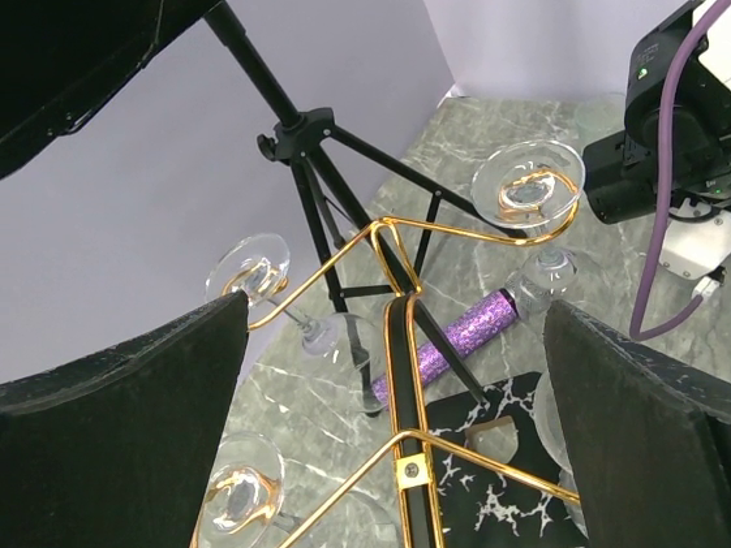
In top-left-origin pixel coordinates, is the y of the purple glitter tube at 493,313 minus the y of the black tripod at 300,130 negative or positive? Positive.
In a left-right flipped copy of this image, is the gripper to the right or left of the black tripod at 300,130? Left.
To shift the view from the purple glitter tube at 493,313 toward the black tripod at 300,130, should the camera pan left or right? Left.
